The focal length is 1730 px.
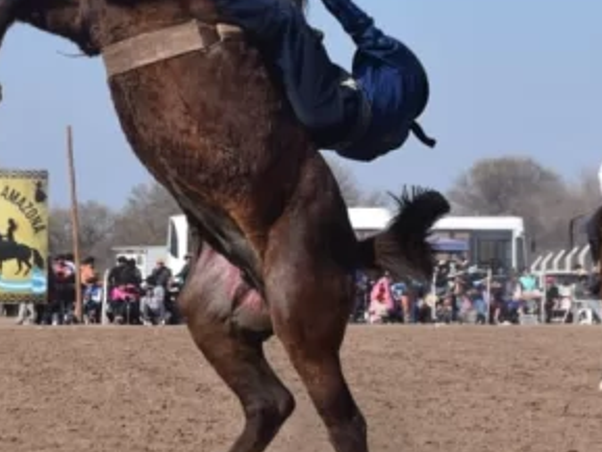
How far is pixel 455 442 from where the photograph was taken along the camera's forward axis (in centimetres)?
1063

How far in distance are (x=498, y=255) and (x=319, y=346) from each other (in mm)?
47329

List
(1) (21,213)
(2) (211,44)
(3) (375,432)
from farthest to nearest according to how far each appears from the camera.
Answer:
(1) (21,213)
(3) (375,432)
(2) (211,44)

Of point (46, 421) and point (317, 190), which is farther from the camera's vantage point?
point (46, 421)

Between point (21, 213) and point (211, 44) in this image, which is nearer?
point (211, 44)

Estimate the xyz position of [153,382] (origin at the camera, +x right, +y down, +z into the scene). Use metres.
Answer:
(-1.32, 1.40, 15.50)

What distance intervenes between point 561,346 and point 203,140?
17906 mm

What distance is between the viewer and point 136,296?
38.3 metres

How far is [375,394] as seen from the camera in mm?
13854

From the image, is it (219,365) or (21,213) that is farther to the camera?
(21,213)

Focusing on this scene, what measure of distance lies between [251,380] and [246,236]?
79 cm

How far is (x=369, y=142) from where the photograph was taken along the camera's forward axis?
7067 mm

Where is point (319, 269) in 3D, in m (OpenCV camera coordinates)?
(0.07, 0.17, 6.68)

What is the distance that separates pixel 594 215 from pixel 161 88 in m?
10.9

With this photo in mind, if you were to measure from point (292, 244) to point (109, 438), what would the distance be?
4385 millimetres

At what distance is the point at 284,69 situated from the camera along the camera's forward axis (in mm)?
6689

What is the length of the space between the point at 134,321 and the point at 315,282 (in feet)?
105

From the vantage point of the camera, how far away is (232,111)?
6.57 meters

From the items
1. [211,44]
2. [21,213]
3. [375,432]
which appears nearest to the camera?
[211,44]

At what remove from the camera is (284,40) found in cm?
669

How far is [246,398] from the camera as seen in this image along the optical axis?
7245 millimetres

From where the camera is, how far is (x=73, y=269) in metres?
39.3

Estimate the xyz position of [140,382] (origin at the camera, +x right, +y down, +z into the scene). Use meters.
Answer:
(-1.43, 1.39, 15.43)
